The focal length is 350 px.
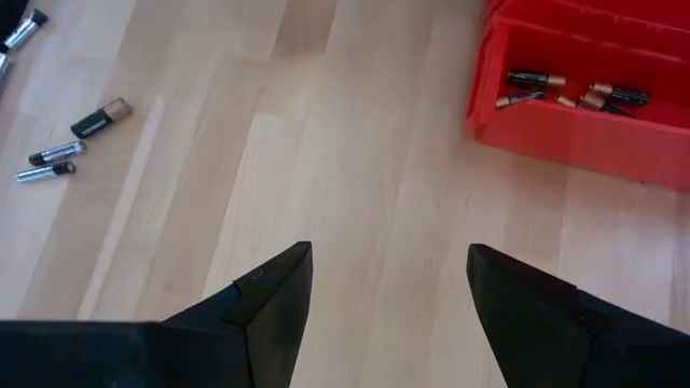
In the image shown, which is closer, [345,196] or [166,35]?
[345,196]

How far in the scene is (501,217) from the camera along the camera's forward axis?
296 mm

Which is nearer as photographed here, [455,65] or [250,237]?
[250,237]

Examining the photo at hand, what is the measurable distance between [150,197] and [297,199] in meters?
0.127

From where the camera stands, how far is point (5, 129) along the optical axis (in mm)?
309

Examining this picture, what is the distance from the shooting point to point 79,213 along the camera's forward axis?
29.6 cm

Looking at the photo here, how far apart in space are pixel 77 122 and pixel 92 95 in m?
0.032

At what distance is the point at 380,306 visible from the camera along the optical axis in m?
0.283

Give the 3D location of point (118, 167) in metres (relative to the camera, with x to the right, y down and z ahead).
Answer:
(-0.202, -0.026, 0.303)

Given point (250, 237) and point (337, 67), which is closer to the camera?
point (250, 237)

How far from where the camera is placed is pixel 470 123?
0.266 metres

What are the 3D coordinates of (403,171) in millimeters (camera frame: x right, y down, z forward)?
(48, -22, 303)

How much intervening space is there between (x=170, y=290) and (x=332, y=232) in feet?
0.462

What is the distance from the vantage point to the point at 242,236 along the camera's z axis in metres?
0.293

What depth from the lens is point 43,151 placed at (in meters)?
0.304

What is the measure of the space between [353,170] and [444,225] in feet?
0.298

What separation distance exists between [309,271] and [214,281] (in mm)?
212

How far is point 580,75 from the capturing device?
0.304 m

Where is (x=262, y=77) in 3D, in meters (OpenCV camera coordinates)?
(-0.078, -0.111, 0.319)

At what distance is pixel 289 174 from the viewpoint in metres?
0.303

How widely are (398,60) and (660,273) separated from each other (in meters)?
0.288
